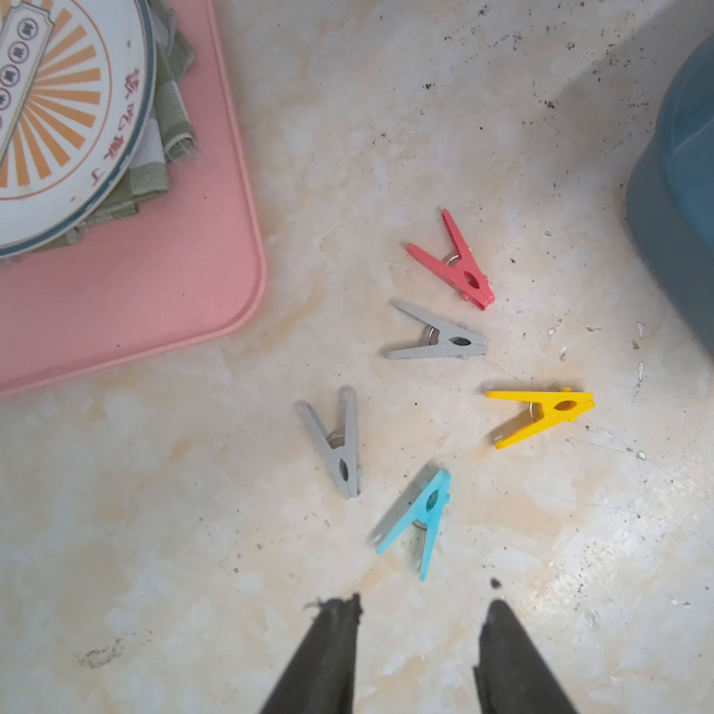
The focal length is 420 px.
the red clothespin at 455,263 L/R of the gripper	right
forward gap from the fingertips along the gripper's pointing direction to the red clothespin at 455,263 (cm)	17.4
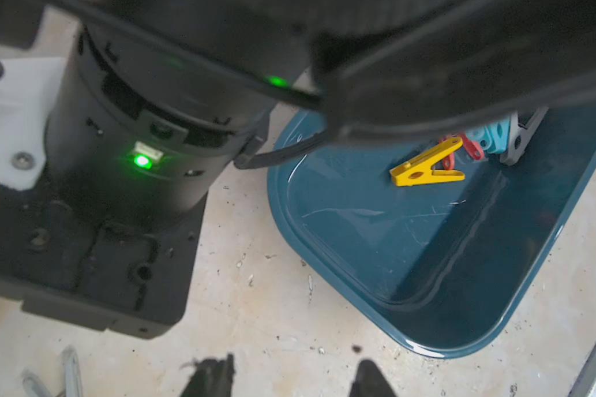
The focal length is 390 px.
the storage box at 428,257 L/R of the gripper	right
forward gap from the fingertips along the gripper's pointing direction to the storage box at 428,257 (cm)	15.6
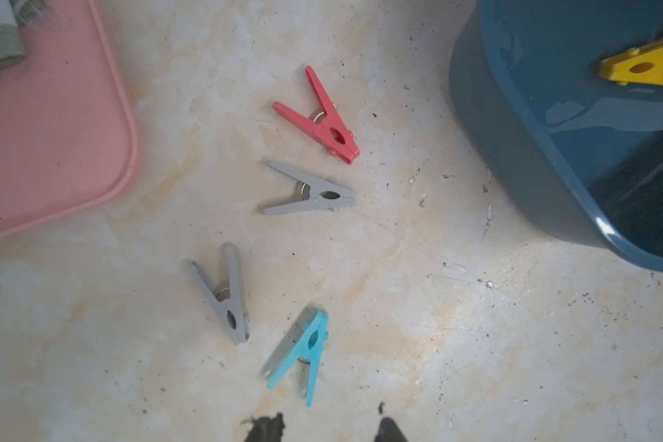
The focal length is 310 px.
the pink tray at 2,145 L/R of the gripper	left
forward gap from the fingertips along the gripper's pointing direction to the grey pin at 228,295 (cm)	9.7
